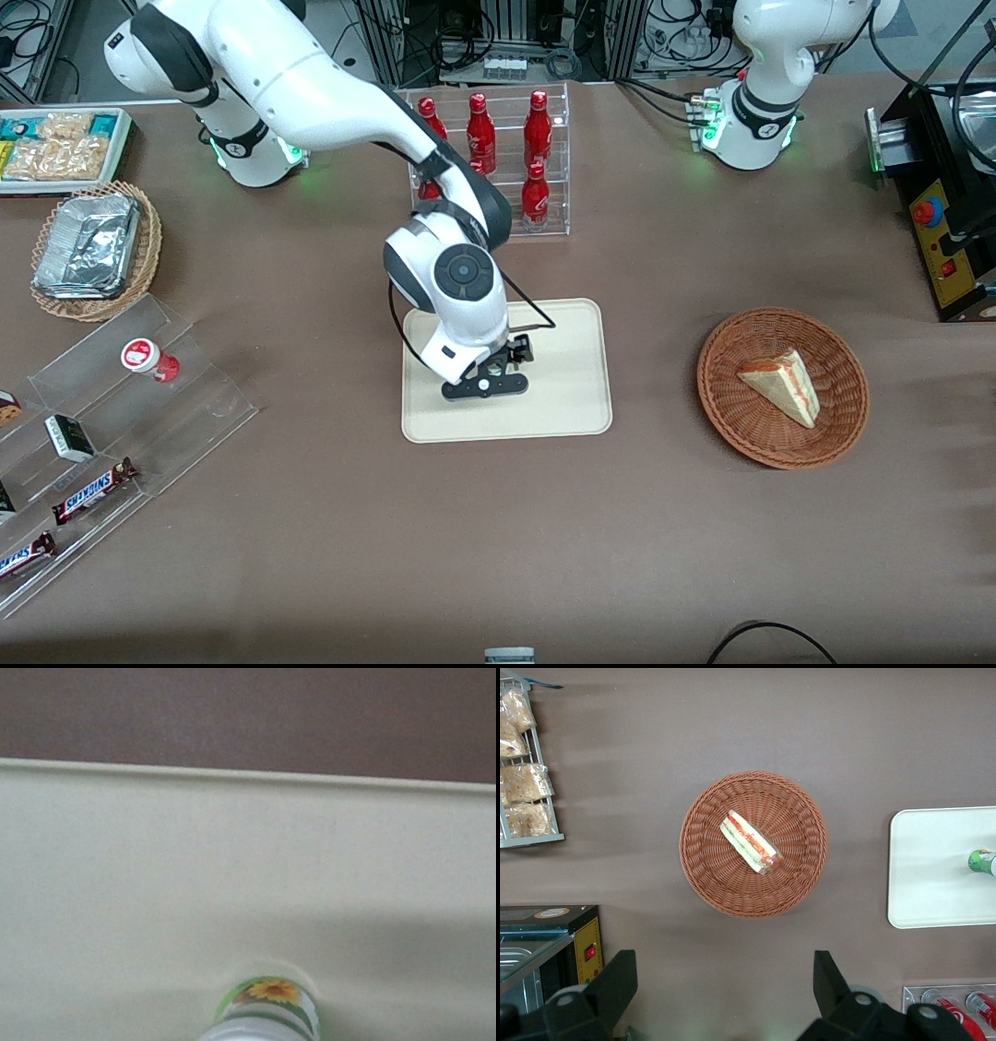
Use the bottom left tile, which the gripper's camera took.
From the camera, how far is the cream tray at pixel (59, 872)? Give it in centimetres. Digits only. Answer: 27.0
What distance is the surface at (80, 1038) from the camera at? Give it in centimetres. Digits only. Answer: 27.2
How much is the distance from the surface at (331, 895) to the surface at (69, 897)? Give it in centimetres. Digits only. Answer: 12.6
